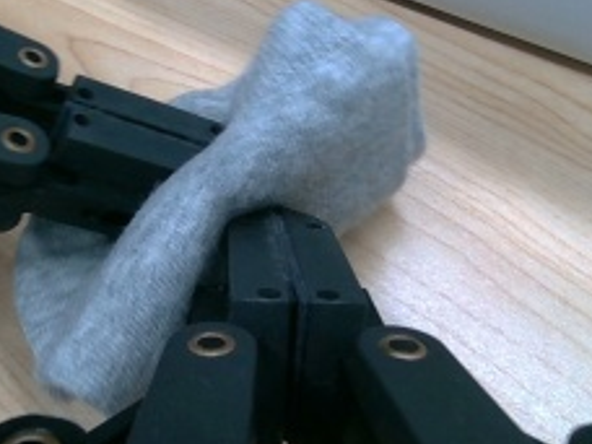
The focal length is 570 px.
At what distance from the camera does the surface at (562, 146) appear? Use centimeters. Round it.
15
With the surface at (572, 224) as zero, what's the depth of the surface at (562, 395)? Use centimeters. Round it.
-2
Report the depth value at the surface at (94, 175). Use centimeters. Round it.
9
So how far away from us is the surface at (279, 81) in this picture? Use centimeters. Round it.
9
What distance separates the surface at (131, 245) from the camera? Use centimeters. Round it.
8
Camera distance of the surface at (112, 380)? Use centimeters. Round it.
8
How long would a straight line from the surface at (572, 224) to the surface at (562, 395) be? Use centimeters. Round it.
4
